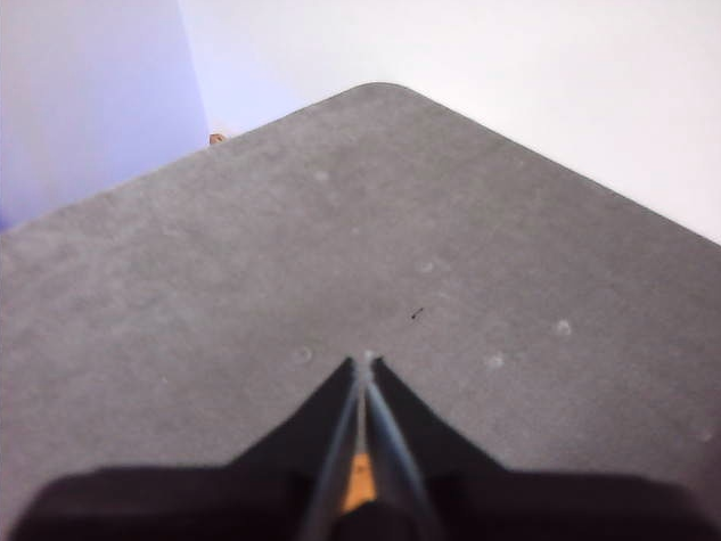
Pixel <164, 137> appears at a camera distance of 114 cm.
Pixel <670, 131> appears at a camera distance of 48 cm.
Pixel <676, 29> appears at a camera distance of 44 cm.
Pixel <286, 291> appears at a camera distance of 46 cm.
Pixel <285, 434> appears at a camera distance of 9 cm.
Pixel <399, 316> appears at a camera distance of 44 cm.
